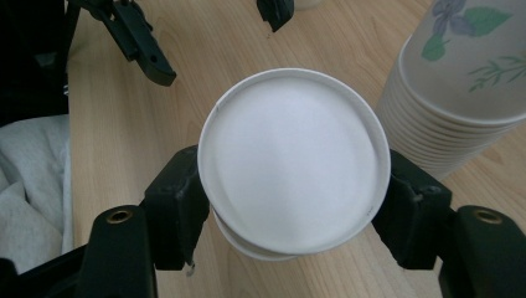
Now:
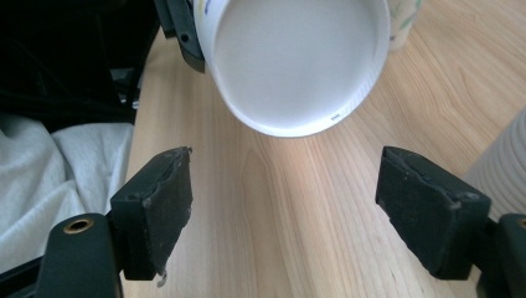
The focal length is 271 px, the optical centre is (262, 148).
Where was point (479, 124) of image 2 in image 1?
[387, 67]
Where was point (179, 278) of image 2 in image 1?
hidden
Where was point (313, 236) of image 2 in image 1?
hidden
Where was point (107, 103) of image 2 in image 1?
[40, 98]
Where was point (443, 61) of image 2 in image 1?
[358, 12]
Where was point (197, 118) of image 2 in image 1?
[138, 99]
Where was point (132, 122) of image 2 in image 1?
[73, 113]
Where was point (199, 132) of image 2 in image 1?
[142, 113]
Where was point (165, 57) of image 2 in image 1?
[93, 40]
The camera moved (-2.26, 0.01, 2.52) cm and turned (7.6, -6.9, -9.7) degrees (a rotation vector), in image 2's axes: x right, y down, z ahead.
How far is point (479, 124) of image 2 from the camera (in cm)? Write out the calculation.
Same point in image 1: (387, 67)
Lens distortion: small
With the camera's turn undone = (387, 67) rotated by (-7.6, 6.9, 9.7) degrees = (435, 126)
Disparity in x = 435 - 479 = -44 px
Pixels from centre = 435 - 262 = 173 px
Depth = (focal length * move right - pixels from centre * move ahead) / disparity = (271 * (-2.26) - 173 * 2.52) / (-44) = (-612.46 - 435.96) / (-44) = -1048.42 / (-44) = 23.8 cm
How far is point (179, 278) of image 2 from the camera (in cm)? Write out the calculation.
Same point in image 1: hidden, so can't triangulate
Depth by eye ≈ 19.9 cm
